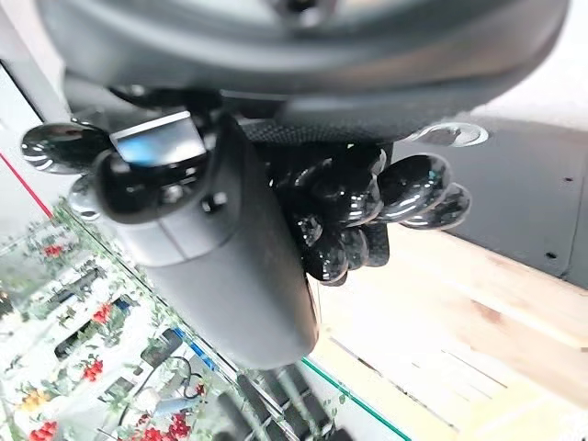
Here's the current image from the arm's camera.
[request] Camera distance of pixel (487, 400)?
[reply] 499 mm
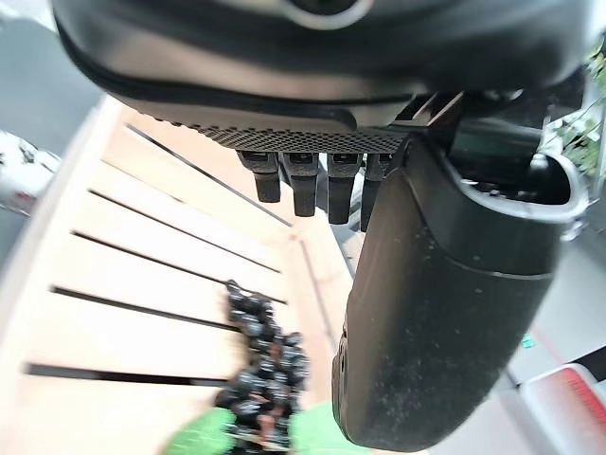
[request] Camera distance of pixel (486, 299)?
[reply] 49 mm
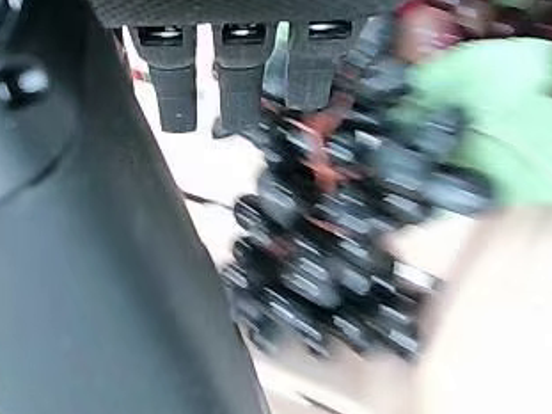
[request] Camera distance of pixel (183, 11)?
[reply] 85 mm
